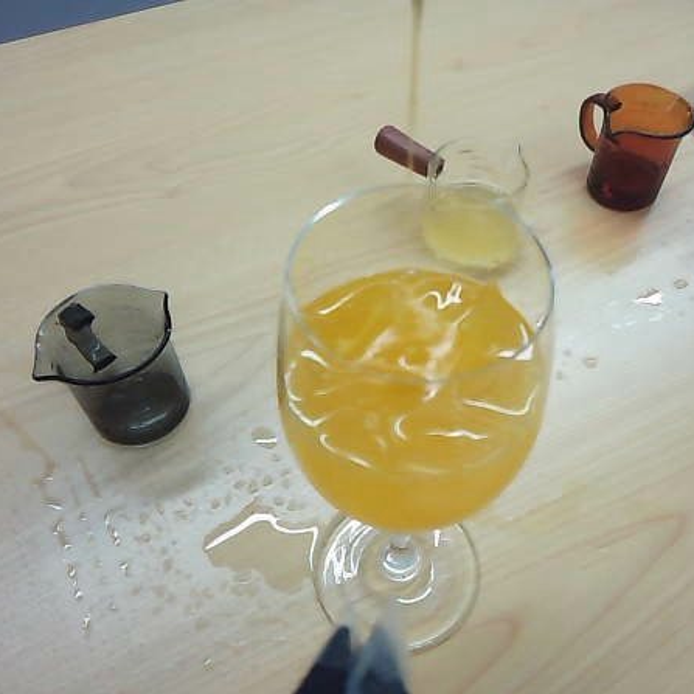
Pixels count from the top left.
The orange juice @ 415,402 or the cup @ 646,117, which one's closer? the orange juice
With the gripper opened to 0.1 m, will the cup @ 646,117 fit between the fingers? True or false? true
